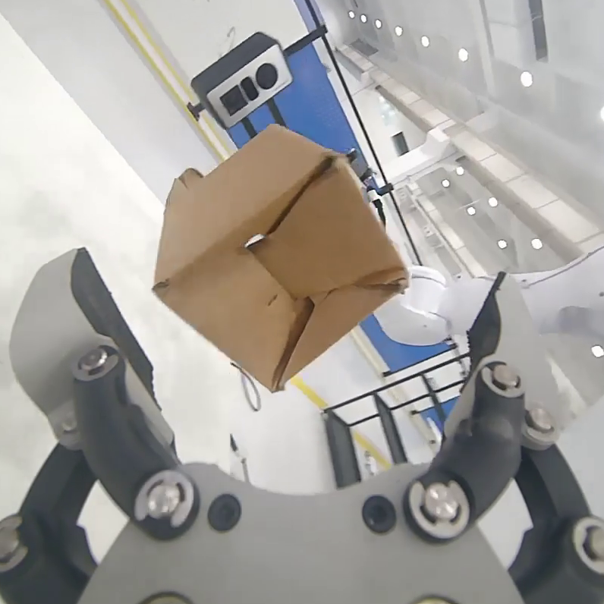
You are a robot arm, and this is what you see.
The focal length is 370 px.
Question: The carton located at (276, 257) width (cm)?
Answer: My estimate is 8.6 centimeters.

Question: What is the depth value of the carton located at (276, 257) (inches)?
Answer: Approximately 6.0 inches.

